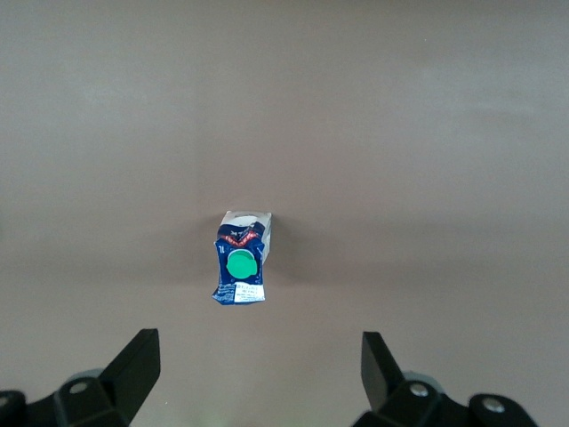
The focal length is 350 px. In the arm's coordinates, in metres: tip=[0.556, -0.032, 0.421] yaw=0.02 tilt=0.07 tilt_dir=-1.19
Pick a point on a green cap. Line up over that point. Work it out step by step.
Green cap: pixel (242, 264)
Going straight down, the gripper lands at: (271, 206)
Offset right in the picture ≈ -0.033 m
Offset up in the picture ≈ -0.037 m
Picture right, in the arm's axes = (cos(yaw), sin(yaw)) = (cos(0.02), sin(0.02)) = (1.000, 0.020)
Picture up, in the arm's axes = (-sin(yaw), cos(yaw)) = (-0.020, 1.000)
Move = offset right × picture right + offset up × picture up = -0.033 × (1.000, 0.020) + (-0.037) × (-0.020, 1.000) = (-0.032, -0.038) m
Target = tip + move = (0.556, -0.032) + (-0.032, -0.038) = (0.524, -0.070) m
Distance to move = √((-0.032)² + (-0.038)²) = 0.050 m
Lined up to begin with (within 0.02 m)? 0.050 ≥ 0.02, so no
